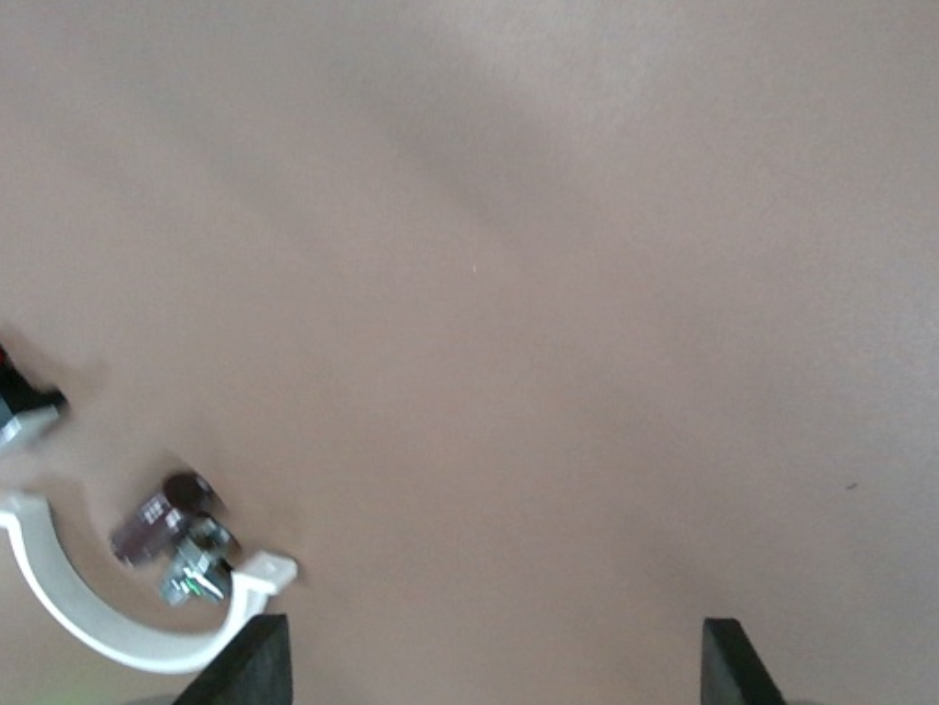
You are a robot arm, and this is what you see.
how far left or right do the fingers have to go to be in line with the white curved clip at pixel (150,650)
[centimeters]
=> left 23.5 cm
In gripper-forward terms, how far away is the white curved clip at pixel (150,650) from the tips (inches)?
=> 10.3 in
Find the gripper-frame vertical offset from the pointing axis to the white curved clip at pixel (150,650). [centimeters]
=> down 12.4 cm
